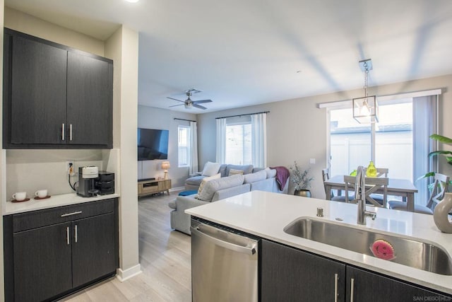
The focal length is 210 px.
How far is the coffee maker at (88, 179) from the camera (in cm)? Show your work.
Endpoints: (87, 166), (87, 197)
Physical size ~ 32.3 cm
Size in the image = 197 - 166 = 31 px
Depth = focal length * physical size / size in the image = 210 * 32.3 / 31 = 218.8 cm
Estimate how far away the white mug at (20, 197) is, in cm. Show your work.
Endpoints: (13, 196), (26, 196)
Physical size ~ 12.3 cm
Size in the image = 26 - 13 = 13 px
Depth = focal length * physical size / size in the image = 210 * 12.3 / 13 = 198.7 cm
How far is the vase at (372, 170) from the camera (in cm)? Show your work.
Endpoints: (371, 160), (371, 177)
Physical size ~ 25.4 cm
Size in the image = 177 - 160 = 17 px
Depth = focal length * physical size / size in the image = 210 * 25.4 / 17 = 313.8 cm
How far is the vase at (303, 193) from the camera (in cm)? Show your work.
Endpoints: (294, 191), (311, 193)
Physical size ~ 40.6 cm
Size in the image = sqrt((311 - 294)**2 + (193 - 191)**2) = 17 px
Depth = focal length * physical size / size in the image = 210 * 40.6 / 17 = 501.5 cm
